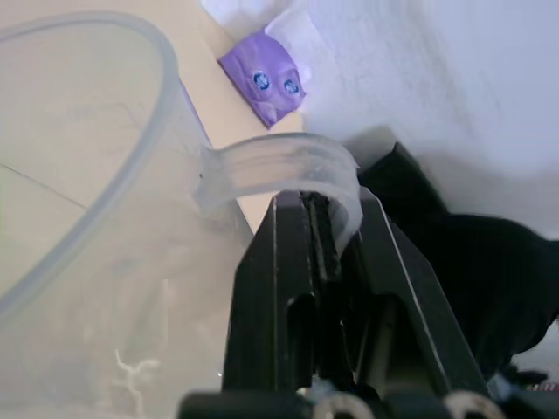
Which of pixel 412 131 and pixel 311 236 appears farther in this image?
pixel 412 131

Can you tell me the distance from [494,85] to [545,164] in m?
0.268

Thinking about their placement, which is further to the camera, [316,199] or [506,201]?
[506,201]

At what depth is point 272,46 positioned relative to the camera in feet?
1.843

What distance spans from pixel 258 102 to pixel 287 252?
51.6 centimetres

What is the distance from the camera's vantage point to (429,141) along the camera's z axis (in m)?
0.776

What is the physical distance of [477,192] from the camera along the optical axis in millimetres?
838

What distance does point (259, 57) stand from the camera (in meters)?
0.546

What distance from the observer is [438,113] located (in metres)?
0.707

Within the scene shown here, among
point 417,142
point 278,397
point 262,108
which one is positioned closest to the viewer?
point 278,397

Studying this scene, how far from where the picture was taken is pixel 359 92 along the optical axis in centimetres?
69.0

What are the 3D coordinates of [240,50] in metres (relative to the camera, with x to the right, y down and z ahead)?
(-0.062, -0.241, 0.523)

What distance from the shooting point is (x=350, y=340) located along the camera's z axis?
0.211 feet

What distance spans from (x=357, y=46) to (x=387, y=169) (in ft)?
0.909

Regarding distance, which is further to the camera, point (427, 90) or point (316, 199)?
point (427, 90)

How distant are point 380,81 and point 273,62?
22.9 cm

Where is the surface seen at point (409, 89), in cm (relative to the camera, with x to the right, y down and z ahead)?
(25.1, -23.1, 67.0)

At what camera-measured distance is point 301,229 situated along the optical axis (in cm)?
6.5

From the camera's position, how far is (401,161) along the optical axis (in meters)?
0.757

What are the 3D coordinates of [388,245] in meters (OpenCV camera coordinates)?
(0.020, 0.007, 0.063)

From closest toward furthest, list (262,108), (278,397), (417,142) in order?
(278,397), (262,108), (417,142)

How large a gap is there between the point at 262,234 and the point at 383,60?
65.5 centimetres

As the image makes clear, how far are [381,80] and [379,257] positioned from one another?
67.5 centimetres
